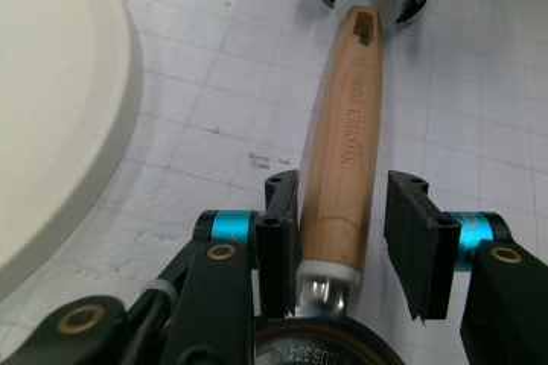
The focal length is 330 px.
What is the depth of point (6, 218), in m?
0.10
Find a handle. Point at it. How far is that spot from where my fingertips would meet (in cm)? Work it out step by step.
Where the fingertips would meet: pixel (338, 204), depth ≈ 11.4 cm
Handle: pixel (335, 213), depth ≈ 9.0 cm
Ahead = object depth - fingertip depth = 9.0 - 11.4 = -2.4 cm
Right of the fingertips ≈ -0.3 cm
Down from the fingertips ≈ 0.1 cm
Total distance = √(ahead² + right² + down²) = √((-2.4)² + (-0.3)² + 0.1²) = 2.4 cm
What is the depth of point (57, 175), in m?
0.10
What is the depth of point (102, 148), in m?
0.11
